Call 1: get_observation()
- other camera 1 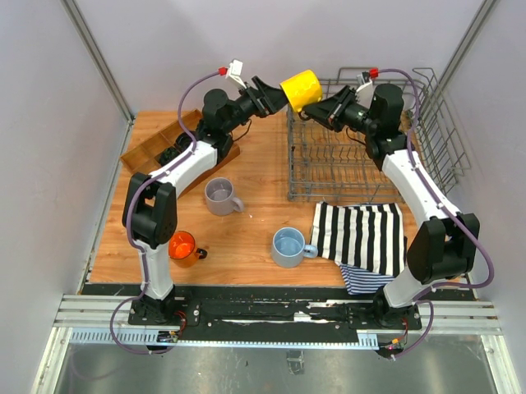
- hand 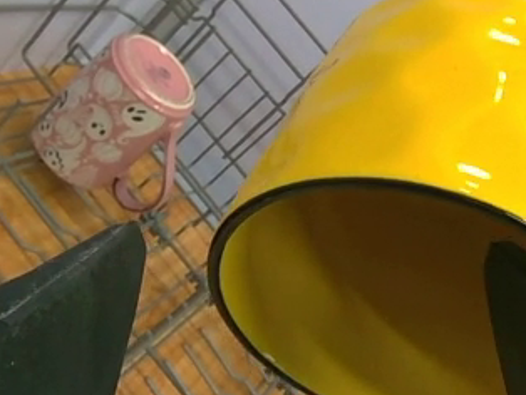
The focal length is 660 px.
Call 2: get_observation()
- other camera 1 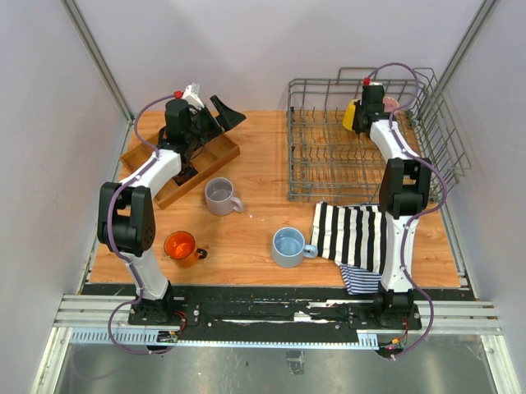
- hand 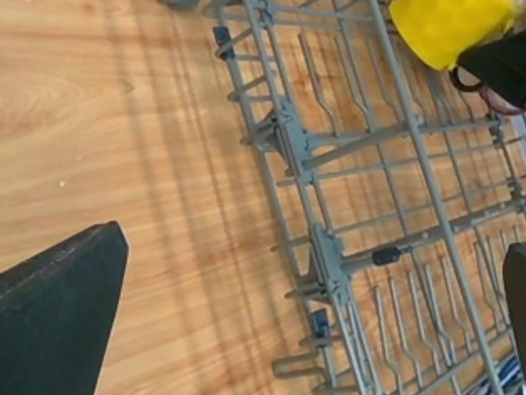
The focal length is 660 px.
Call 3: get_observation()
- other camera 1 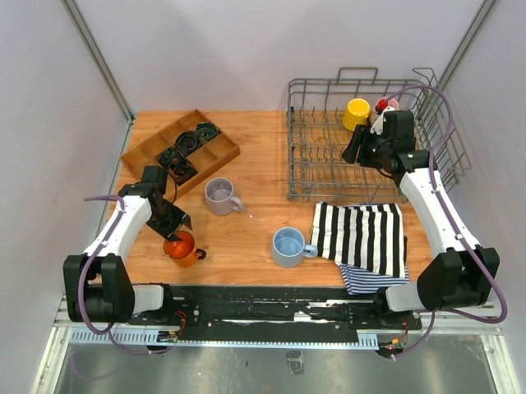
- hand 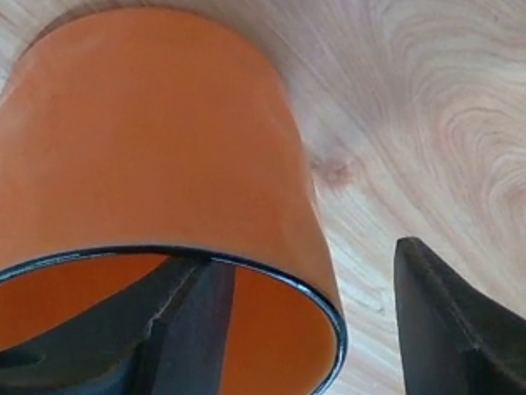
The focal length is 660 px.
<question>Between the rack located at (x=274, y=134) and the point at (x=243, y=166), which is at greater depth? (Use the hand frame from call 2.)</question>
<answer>the point at (x=243, y=166)</answer>
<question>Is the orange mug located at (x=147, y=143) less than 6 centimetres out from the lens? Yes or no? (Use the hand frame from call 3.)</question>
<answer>no</answer>
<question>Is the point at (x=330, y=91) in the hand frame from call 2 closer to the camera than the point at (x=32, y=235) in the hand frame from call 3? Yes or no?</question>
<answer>no</answer>
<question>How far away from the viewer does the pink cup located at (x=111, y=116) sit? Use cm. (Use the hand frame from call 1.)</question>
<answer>approx. 52.7 centimetres</answer>
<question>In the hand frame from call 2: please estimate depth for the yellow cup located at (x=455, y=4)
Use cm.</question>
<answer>approx. 50.9 centimetres</answer>
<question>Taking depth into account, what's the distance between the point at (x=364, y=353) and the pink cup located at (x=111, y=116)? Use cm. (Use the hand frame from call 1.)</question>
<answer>approx. 39.8 centimetres</answer>
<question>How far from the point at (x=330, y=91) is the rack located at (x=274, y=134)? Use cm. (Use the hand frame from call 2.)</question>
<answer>approx. 17.5 centimetres</answer>
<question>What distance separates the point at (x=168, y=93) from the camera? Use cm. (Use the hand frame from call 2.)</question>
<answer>approx. 42.5 centimetres</answer>
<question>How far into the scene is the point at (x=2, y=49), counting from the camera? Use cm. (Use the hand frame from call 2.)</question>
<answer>approx. 35.6 centimetres</answer>
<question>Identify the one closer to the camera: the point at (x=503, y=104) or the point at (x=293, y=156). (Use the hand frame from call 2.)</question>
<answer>the point at (x=293, y=156)</answer>
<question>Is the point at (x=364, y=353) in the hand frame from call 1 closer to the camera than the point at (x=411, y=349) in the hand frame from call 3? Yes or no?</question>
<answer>no</answer>
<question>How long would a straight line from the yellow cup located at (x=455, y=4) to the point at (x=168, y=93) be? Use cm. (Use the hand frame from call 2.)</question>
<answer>approx. 24.7 centimetres</answer>
